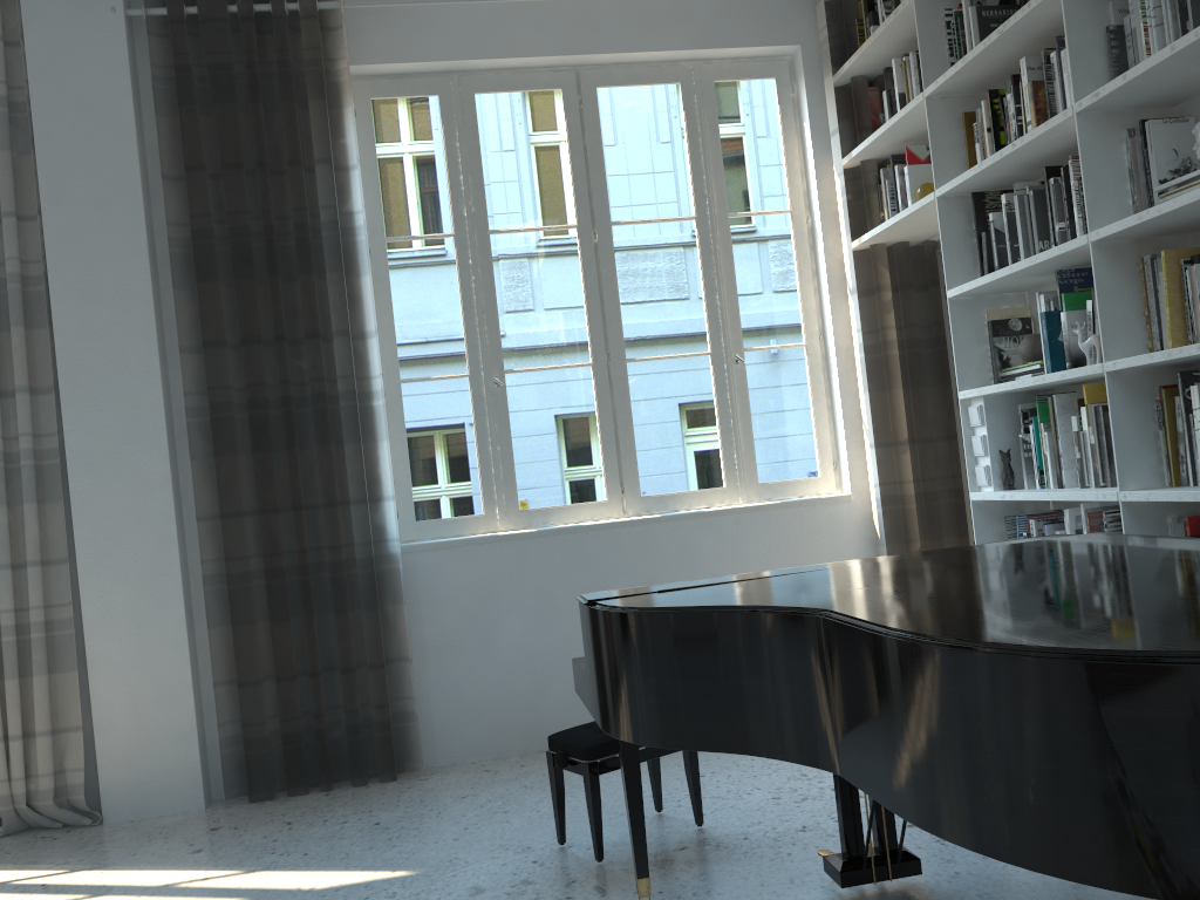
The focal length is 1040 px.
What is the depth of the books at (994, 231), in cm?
372.3
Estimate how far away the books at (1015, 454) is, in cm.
372.3
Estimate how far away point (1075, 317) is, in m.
3.345
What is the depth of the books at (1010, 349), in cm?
376.0
